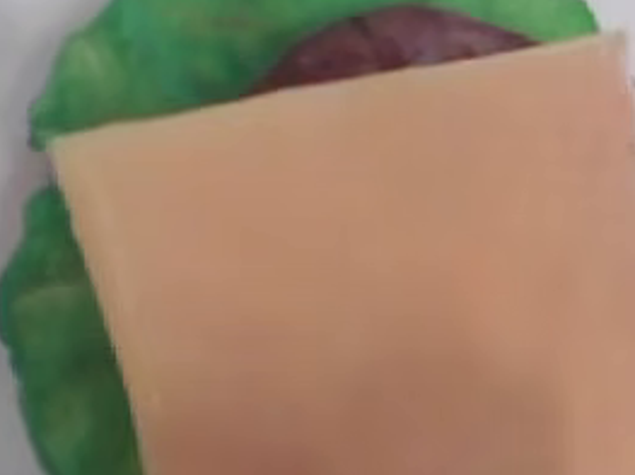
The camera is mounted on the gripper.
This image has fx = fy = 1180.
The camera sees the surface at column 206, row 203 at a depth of 14 cm.
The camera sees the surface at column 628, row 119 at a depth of 16 cm.
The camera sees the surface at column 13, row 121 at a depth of 18 cm.
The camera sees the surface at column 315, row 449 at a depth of 15 cm.
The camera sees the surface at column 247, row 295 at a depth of 14 cm.
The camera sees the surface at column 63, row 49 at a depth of 16 cm.
